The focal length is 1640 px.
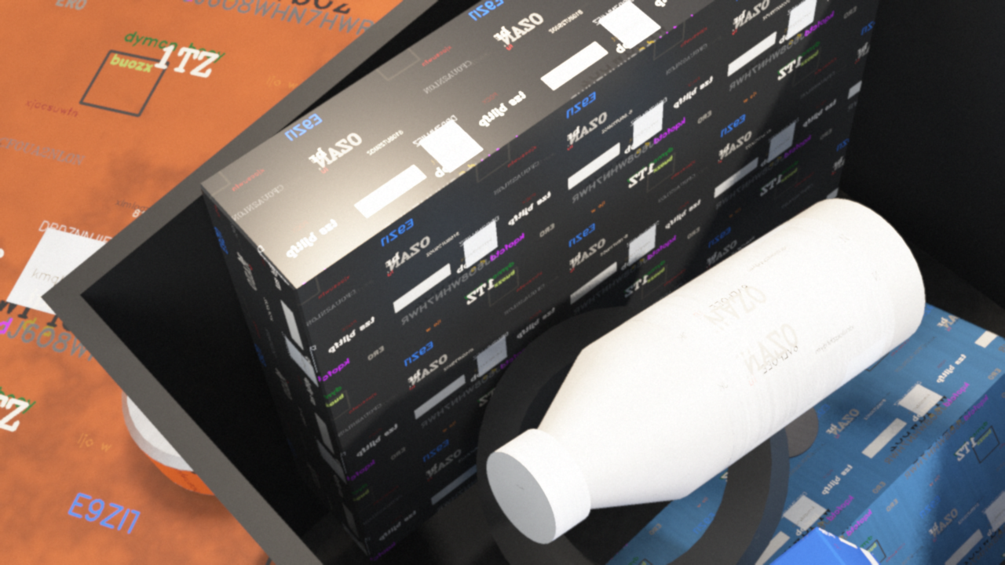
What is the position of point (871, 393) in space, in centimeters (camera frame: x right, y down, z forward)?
(13.3, 4.0, 59.0)

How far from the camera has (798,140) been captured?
2.021ft

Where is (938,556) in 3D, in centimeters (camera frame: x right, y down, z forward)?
(15.5, 9.7, 58.1)

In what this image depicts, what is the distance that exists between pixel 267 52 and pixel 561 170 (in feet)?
1.20

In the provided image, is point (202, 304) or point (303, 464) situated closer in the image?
point (202, 304)

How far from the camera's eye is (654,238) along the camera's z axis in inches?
23.16

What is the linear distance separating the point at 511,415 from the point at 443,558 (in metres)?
0.13

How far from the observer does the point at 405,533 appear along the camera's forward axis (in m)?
0.62

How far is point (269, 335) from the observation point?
1.697 ft

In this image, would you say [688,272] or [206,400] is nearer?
[206,400]

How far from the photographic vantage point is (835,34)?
57.6 centimetres

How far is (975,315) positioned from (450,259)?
283 millimetres

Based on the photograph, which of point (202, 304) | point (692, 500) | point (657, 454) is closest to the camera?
point (657, 454)

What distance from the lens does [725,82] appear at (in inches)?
21.36

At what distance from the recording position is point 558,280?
0.56 metres

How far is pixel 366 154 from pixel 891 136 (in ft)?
0.87

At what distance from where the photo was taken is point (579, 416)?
466 mm
